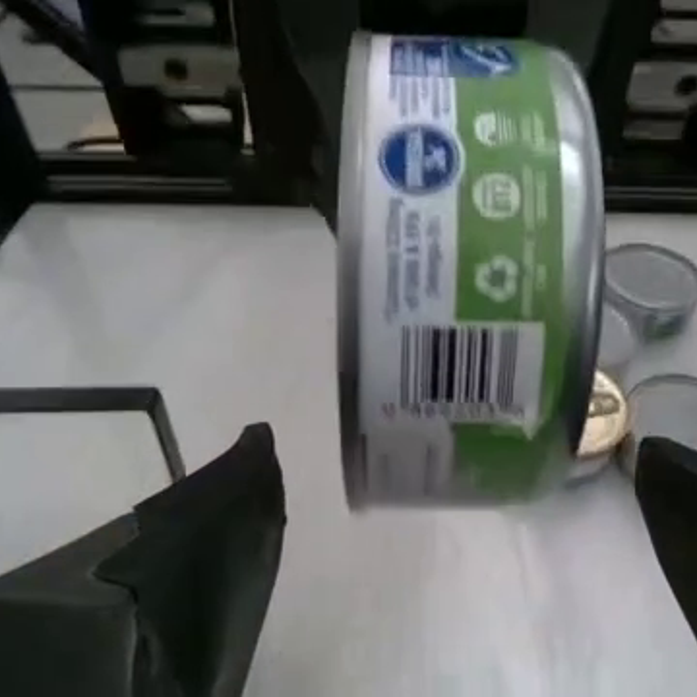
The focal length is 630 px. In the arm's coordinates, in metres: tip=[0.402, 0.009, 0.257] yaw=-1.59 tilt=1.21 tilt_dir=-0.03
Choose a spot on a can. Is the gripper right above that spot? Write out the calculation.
Can: pixel (471, 272)
Going straight down, the gripper lands at: (472, 456)
Offset right in the image ≈ -0.004 m
Offset up in the image ≈ -0.003 m
Image right, in the arm's axes = (cos(yaw), sin(yaw)) = (cos(-1.59), sin(-1.59)) = (-0.019, -1.000)
Image up, in the arm's axes = (-sin(yaw), cos(yaw)) = (1.000, -0.019)
Move = offset right · image right + offset up · image up = -0.004 · (-0.019, -1.000) + (-0.003) · (1.000, -0.019) = (-0.003, 0.004) m
Target = tip + move = (0.402, 0.009) + (-0.003, 0.004) = (0.399, 0.013) m
Distance to move = √((-0.003)² + 0.004²) = 0.005 m
Lined up (within 0.02 m)? 0.005 < 0.02, so yes
